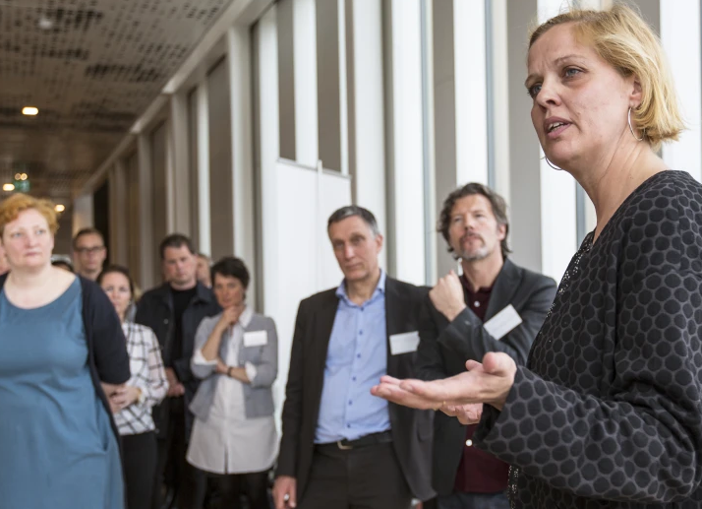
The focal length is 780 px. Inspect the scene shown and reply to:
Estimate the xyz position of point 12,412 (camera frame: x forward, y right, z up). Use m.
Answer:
(2.84, -1.23, -0.57)

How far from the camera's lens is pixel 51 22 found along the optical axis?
6.33m

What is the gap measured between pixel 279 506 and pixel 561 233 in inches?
75.4

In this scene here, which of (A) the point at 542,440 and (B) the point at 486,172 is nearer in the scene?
(A) the point at 542,440

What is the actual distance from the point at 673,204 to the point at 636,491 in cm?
36

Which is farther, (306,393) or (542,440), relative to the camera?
(306,393)

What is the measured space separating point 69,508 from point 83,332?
25.3 inches

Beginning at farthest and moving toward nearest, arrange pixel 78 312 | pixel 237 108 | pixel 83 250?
pixel 237 108 > pixel 83 250 > pixel 78 312

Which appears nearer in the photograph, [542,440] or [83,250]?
[542,440]

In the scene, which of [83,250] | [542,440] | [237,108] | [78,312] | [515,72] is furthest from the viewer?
[237,108]

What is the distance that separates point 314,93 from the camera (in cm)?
734

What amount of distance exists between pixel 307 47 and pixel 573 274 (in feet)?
21.6

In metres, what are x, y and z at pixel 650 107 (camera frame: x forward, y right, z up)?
(1.10, 0.42, 0.21)

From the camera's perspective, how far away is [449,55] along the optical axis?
15.2 ft

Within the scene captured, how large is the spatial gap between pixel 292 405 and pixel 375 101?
2.92 m

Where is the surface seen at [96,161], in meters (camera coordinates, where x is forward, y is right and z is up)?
(14.23, -4.63, 1.68)

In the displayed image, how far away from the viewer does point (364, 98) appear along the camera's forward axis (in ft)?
18.2

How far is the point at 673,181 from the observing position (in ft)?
3.34

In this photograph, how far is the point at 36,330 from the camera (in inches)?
113

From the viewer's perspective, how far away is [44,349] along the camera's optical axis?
2.85m

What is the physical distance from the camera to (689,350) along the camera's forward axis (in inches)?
35.9

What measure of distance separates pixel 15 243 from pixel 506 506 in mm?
2076

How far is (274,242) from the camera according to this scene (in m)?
3.99
